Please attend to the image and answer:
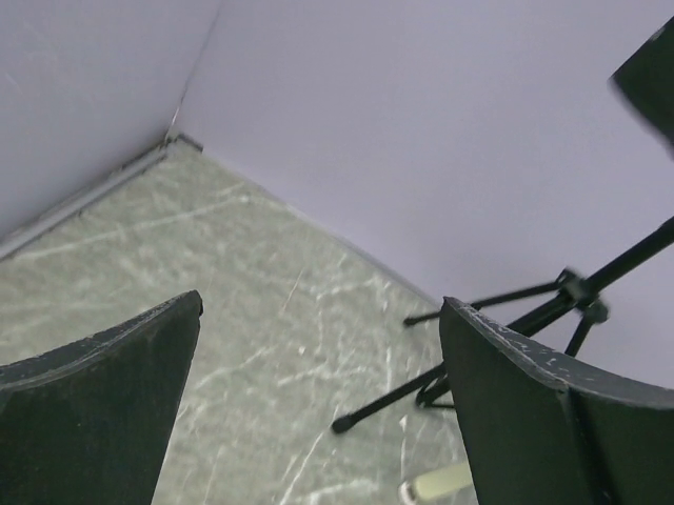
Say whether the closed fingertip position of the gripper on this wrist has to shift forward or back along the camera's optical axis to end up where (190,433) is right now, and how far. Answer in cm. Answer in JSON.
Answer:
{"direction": "forward", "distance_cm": 25.4}

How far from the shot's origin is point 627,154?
62.2cm

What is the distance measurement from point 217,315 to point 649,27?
677mm

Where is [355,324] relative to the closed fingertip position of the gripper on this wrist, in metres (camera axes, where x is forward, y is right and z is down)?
(0.510, 0.038, 0.093)

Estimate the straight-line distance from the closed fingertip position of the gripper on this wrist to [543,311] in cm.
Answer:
38.4

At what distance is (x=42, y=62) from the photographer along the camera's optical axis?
0.356m

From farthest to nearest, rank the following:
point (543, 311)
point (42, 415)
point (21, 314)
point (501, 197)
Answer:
point (501, 197), point (543, 311), point (21, 314), point (42, 415)

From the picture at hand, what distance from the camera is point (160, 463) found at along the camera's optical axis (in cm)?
11.8

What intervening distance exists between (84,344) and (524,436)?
99 mm

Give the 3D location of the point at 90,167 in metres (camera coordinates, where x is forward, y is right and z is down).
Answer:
(0.543, -0.326, -0.116)

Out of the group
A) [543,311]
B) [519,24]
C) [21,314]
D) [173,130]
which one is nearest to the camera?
[21,314]

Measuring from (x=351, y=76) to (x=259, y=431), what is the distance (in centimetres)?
52.4

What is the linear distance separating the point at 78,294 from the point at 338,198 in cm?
45.5

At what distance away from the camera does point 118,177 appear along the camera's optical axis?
0.585 meters

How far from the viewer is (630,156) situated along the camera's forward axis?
62.3 centimetres

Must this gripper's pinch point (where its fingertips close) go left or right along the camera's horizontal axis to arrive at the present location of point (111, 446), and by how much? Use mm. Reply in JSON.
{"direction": "left", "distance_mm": 44}

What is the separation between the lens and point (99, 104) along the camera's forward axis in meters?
0.475

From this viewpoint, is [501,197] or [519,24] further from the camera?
[501,197]

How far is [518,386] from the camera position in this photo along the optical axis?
8.4cm

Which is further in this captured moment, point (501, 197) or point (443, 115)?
point (501, 197)

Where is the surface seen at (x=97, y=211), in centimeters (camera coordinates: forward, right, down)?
(51.9, -30.2, -5.5)

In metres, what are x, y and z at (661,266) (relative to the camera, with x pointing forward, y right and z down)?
(0.708, 0.567, 0.020)

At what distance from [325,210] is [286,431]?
42.7cm

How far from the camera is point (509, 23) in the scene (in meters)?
0.567

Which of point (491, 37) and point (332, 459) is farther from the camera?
point (491, 37)

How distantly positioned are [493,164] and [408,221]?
175mm

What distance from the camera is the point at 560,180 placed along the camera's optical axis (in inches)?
26.11
